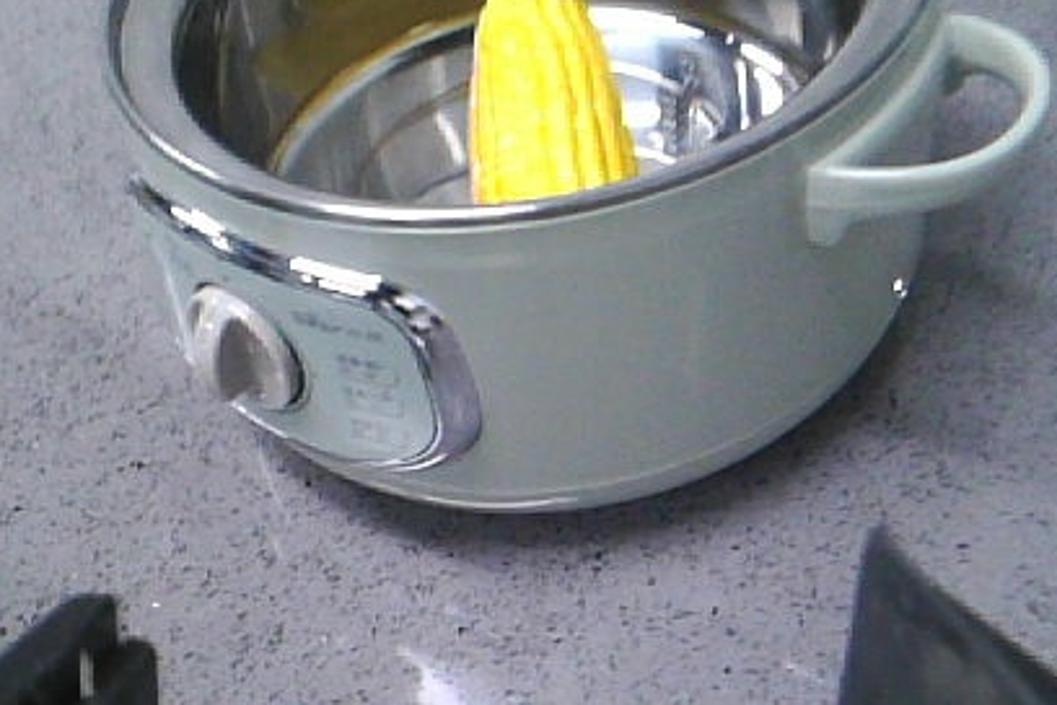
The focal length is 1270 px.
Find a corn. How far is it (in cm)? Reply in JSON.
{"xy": [545, 112], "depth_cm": 38.1}
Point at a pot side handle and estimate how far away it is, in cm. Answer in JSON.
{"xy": [851, 190], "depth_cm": 30.3}
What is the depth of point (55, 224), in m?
0.535
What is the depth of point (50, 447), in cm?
44.9
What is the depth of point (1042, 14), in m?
0.531
